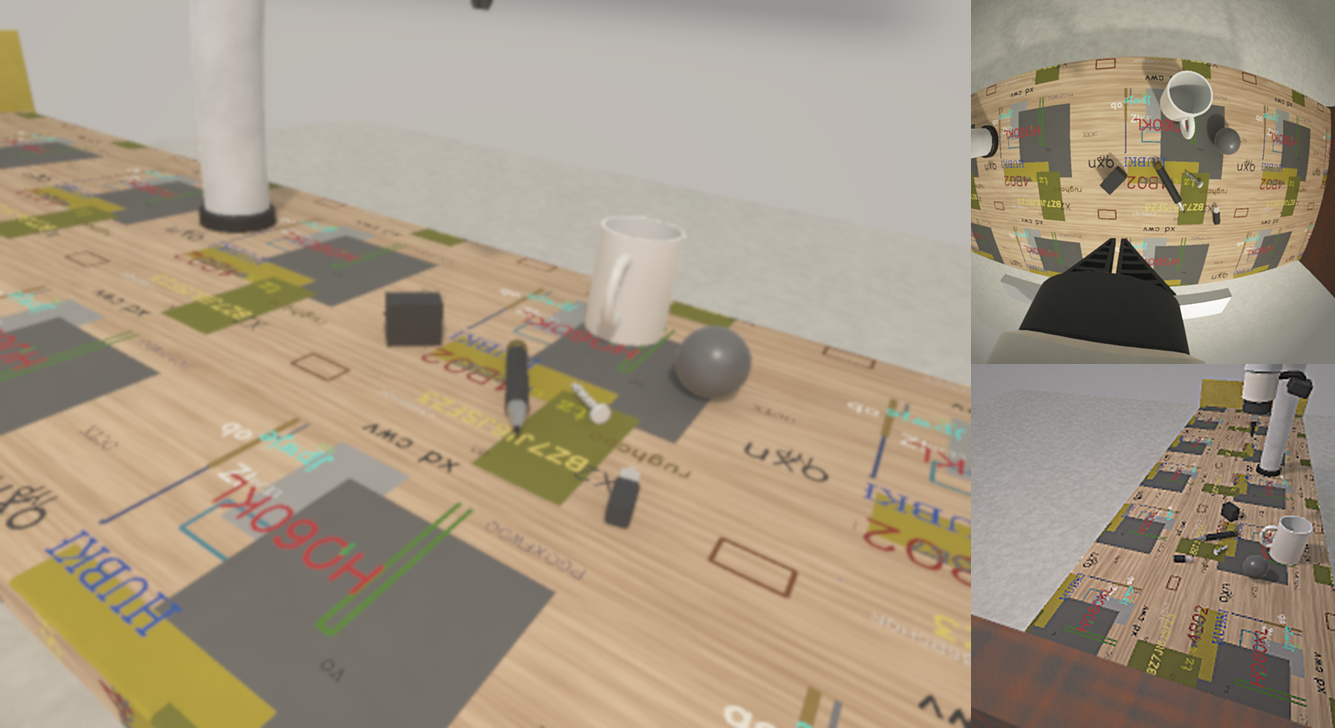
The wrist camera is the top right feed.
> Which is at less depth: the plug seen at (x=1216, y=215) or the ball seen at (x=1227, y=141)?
ball
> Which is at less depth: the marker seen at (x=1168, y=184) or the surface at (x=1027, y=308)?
marker seen at (x=1168, y=184)
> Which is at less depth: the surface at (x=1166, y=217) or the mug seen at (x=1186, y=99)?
mug seen at (x=1186, y=99)
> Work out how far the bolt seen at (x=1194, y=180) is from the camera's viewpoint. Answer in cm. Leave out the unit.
36.5
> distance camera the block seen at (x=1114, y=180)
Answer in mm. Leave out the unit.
322
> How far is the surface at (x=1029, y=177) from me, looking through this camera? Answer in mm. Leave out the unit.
343
